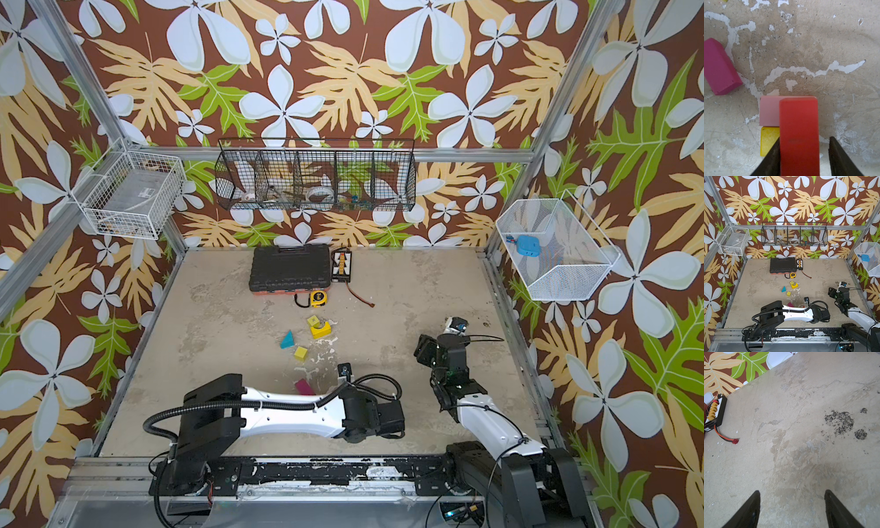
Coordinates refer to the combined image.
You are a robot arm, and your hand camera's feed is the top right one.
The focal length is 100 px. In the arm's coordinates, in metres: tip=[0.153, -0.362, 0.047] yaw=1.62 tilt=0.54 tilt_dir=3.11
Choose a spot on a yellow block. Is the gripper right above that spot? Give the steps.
Yellow block: at (769, 141)
Spot straight below the gripper: (805, 143)
Offset right in the picture ≈ -0.036 m
Offset up in the picture ≈ 0.000 m
Picture right, in the arm's axes = (cos(yaw), sin(yaw)) = (cos(1.62), sin(1.62)) = (-0.049, 0.999)
Picture up, in the arm's axes = (-sin(yaw), cos(yaw)) = (-0.999, -0.049)
Move = offset right × picture right + offset up × picture up = -0.036 × (-0.049, 0.999) + 0.000 × (-0.999, -0.049) = (0.002, -0.036) m
Target = tip + move = (0.153, -0.362) + (0.002, -0.036) = (0.155, -0.398) m
Length of the move = √(0.002² + (-0.036)²) = 0.036 m
Lined up (within 0.02 m)? 0.036 ≥ 0.02, so no
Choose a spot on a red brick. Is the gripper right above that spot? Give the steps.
Red brick: at (798, 122)
Spot straight below the gripper: (805, 143)
Offset right in the picture ≈ -0.006 m
Offset up in the picture ≈ 0.026 m
Picture right, in the arm's axes = (cos(yaw), sin(yaw)) = (cos(1.62), sin(1.62)) = (-0.049, 0.999)
Picture up, in the arm's axes = (-sin(yaw), cos(yaw)) = (-0.999, -0.049)
Move = offset right × picture right + offset up × picture up = -0.006 × (-0.049, 0.999) + 0.026 × (-0.999, -0.049) = (-0.026, -0.007) m
Target = tip + move = (0.153, -0.362) + (-0.026, -0.007) = (0.127, -0.369) m
Length of the move = √((-0.026)² + (-0.007)²) = 0.027 m
Lined up (within 0.02 m)? 0.027 ≥ 0.02, so no
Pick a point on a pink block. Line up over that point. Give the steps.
Pink block: at (769, 112)
Spot straight below the gripper: (805, 143)
Offset right in the picture ≈ -0.037 m
Offset up in the picture ≈ 0.027 m
Picture right, in the arm's axes = (cos(yaw), sin(yaw)) = (cos(1.62), sin(1.62)) = (-0.049, 0.999)
Picture up, in the arm's axes = (-sin(yaw), cos(yaw)) = (-0.999, -0.049)
Move = offset right × picture right + offset up × picture up = -0.037 × (-0.049, 0.999) + 0.027 × (-0.999, -0.049) = (-0.025, -0.038) m
Target = tip + move = (0.153, -0.362) + (-0.025, -0.038) = (0.128, -0.400) m
Length of the move = √((-0.025)² + (-0.038)²) = 0.045 m
Lined up before the move (within 0.02 m)? 0.045 ≥ 0.02, so no
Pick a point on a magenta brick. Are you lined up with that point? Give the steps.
Magenta brick: at (716, 67)
Spot straight below the gripper: (805, 143)
Offset right in the picture ≈ -0.103 m
Offset up in the picture ≈ 0.075 m
Picture right, in the arm's axes = (cos(yaw), sin(yaw)) = (cos(1.62), sin(1.62)) = (-0.049, 0.999)
Picture up, in the arm's axes = (-sin(yaw), cos(yaw)) = (-0.999, -0.049)
Move = offset right × picture right + offset up × picture up = -0.103 × (-0.049, 0.999) + 0.075 × (-0.999, -0.049) = (-0.070, -0.107) m
Target = tip + move = (0.153, -0.362) + (-0.070, -0.107) = (0.083, -0.469) m
Length of the move = √((-0.070)² + (-0.107)²) = 0.128 m
Lined up (within 0.02 m)? 0.128 ≥ 0.02, so no
